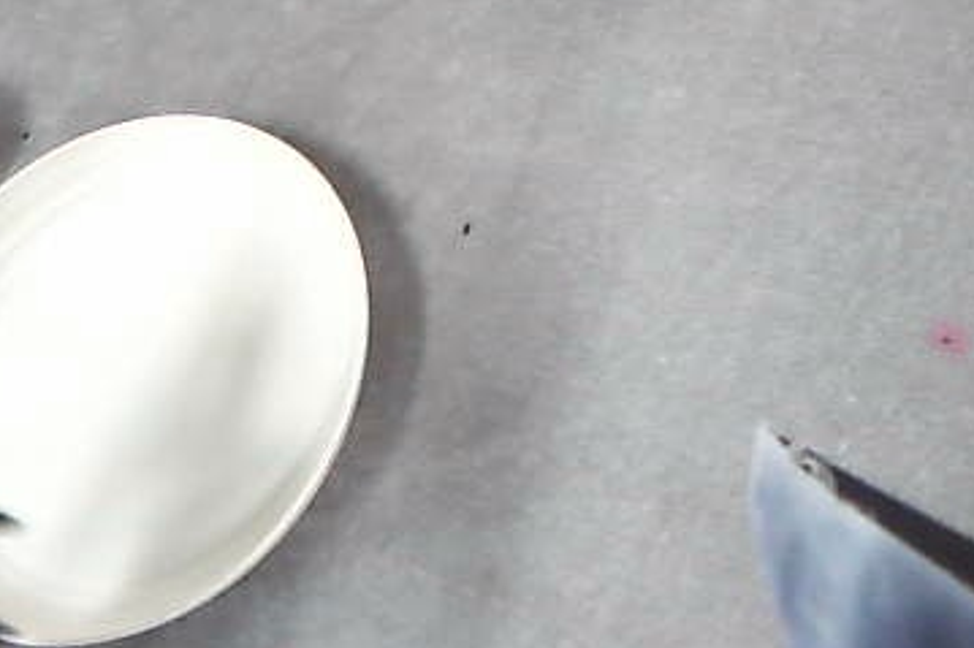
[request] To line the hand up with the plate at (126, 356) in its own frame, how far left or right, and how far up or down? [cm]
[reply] 8.9 cm left, 14.4 cm down
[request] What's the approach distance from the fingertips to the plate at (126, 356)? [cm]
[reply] 30.1 cm
